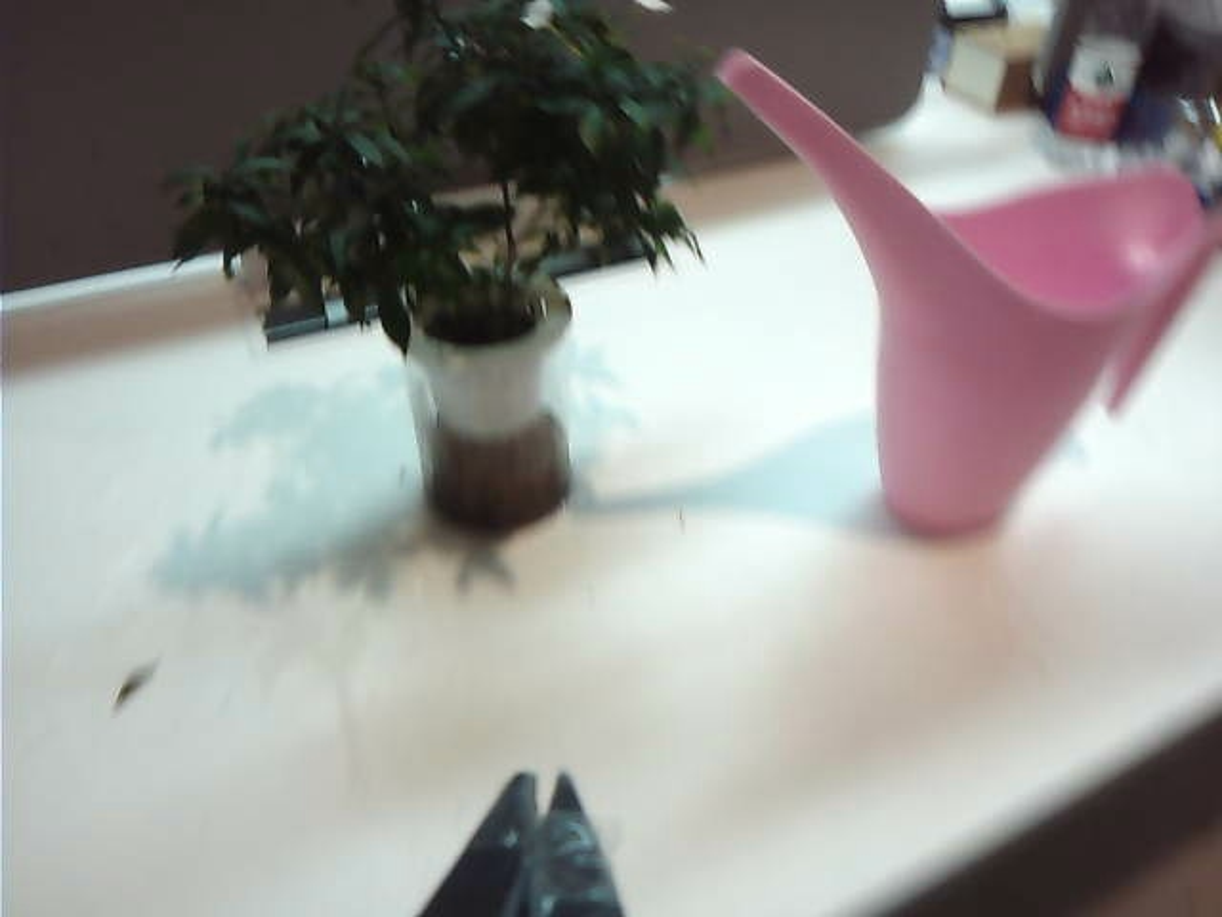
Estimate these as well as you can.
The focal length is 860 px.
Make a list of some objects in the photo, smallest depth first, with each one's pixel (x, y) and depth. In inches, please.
1. green potted plant: [464, 149]; 15.9 in
2. pink watering can: [999, 321]; 17.5 in
3. plastic bottle: [1087, 92]; 38.7 in
4. cardboard box: [990, 65]; 45.5 in

